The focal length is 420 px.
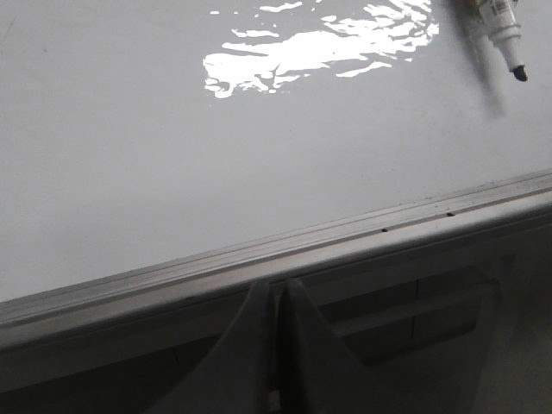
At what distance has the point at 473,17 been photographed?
22.4 centimetres

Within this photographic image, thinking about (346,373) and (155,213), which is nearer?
(346,373)

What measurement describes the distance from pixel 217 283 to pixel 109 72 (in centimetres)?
10.9

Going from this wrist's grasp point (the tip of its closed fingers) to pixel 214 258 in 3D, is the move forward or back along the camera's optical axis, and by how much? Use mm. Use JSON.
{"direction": "forward", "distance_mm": 68}

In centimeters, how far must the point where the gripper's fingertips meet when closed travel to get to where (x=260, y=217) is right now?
7.8

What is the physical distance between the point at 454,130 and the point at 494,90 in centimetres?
3.2

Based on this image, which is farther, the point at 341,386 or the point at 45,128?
the point at 45,128

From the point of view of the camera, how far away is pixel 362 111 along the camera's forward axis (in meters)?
0.207

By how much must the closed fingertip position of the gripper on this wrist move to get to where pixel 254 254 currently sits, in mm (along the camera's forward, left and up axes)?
(69, 9, 5)

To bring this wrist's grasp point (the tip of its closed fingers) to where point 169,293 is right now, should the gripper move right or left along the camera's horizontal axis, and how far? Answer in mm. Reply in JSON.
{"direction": "left", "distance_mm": 42}

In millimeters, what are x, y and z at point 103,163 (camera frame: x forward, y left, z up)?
(189, 77, 12)

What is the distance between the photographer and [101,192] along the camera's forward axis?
18.7cm

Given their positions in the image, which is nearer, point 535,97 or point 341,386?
point 341,386

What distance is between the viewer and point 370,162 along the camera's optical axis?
0.202m

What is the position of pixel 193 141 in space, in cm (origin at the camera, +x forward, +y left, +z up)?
(19.5, 3.8, 2.2)

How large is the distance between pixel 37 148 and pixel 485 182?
0.206 m

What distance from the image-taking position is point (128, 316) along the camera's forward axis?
0.164 m

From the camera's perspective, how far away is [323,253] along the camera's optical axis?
0.612ft

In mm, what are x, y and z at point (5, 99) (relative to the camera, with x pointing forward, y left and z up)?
(190, 120, 40)

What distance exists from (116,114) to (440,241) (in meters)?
0.157

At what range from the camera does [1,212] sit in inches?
7.18

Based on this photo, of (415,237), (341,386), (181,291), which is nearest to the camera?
(341,386)

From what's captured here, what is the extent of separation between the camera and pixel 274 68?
20.6cm

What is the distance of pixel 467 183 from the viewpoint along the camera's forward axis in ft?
0.672

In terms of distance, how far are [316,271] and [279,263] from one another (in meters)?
0.017

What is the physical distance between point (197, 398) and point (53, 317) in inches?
4.88

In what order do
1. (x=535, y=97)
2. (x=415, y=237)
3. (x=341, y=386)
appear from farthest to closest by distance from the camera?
1. (x=535, y=97)
2. (x=415, y=237)
3. (x=341, y=386)
